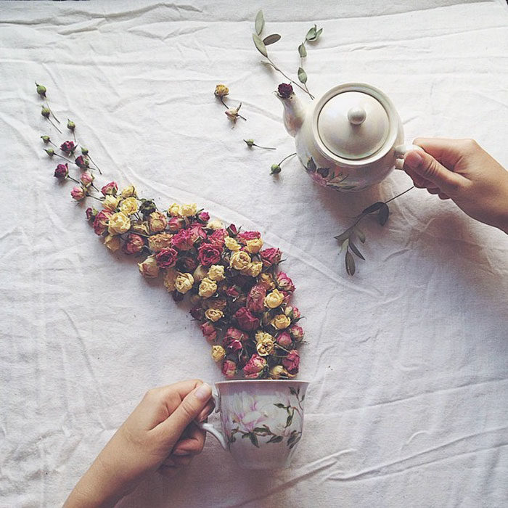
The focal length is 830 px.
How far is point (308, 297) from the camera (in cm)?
97.0
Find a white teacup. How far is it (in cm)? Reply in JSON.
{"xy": [260, 420], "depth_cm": 84.4}
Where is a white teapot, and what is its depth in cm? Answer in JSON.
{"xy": [347, 136], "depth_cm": 88.3}
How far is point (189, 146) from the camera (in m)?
1.004
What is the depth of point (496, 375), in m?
0.953
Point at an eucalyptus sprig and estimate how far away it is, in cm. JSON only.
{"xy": [276, 38], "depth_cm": 101.3}
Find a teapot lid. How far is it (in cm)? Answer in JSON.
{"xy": [353, 125], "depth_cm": 87.9}
